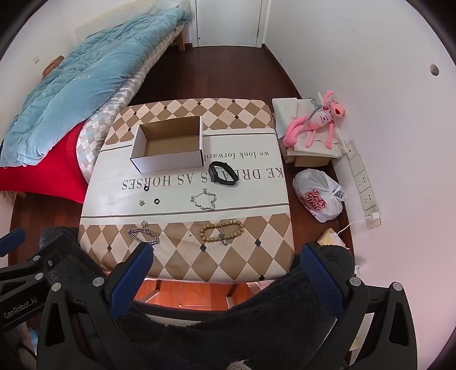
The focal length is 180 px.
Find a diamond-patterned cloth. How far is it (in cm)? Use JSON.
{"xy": [262, 253], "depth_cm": 37.2}
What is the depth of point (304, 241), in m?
0.825
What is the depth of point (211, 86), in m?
1.321
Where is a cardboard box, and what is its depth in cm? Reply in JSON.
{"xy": [170, 144], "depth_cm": 48.0}
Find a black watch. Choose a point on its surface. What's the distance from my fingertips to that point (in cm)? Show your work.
Where the fingertips would meet: pixel (228, 242), depth ≈ 12.9 cm
Black watch: pixel (213, 172), depth ≈ 41.2 cm
Forward = object depth - fingertip depth = 41.2 - 12.9 = 28.3 cm
Right of the fingertips ≈ -3.3 cm
Down from the fingertips ≈ -8.5 cm
Straight-line distance = √(forward² + right² + down²) = √(28.3² + (-3.3)² + (-8.5)²) = 29.7 cm
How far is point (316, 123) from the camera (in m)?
0.824
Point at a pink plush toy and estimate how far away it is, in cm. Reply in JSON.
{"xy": [333, 111], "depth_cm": 71.2}
